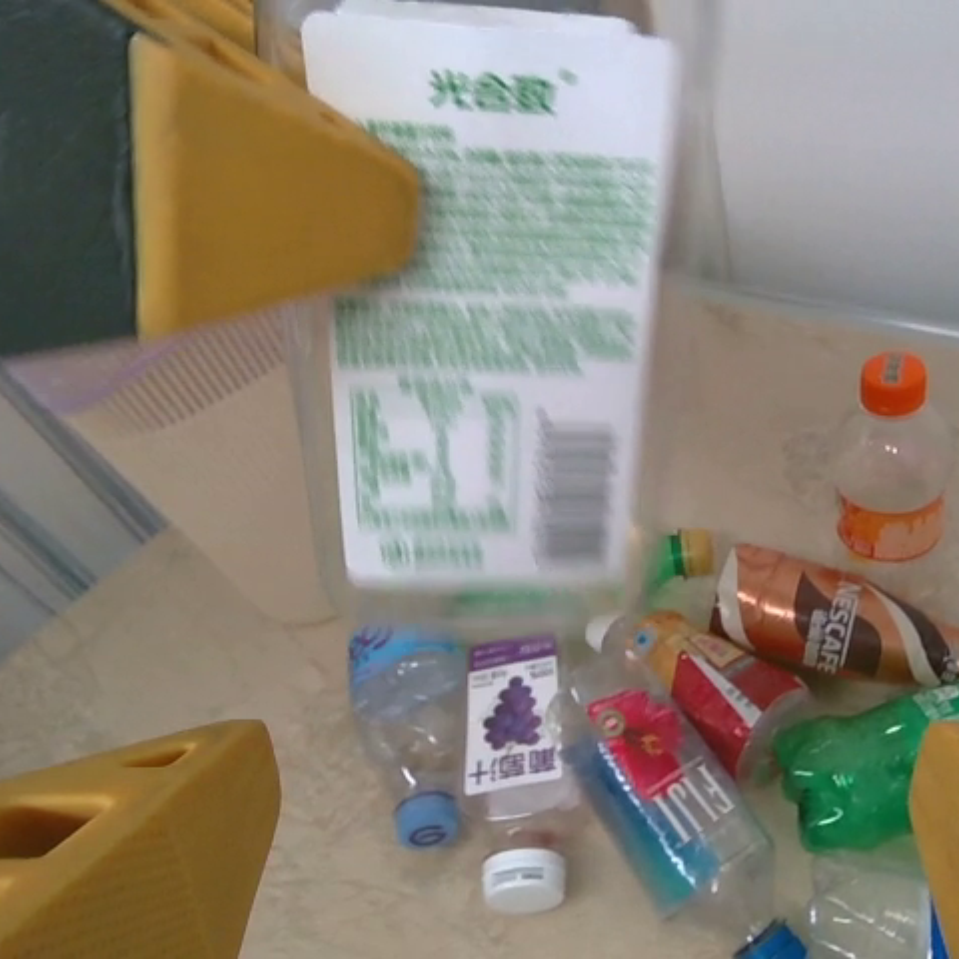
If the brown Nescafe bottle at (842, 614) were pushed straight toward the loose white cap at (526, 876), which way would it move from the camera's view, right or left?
Left.

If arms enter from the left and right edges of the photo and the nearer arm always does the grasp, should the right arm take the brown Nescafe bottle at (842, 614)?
Yes.

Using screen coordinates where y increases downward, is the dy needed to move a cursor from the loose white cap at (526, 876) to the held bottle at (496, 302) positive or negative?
Negative.

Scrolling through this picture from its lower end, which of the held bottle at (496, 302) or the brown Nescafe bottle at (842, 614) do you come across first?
The brown Nescafe bottle.

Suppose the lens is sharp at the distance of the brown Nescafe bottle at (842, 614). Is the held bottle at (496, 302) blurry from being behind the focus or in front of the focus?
In front of the focus.

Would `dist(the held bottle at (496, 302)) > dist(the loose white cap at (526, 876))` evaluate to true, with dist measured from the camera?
No.

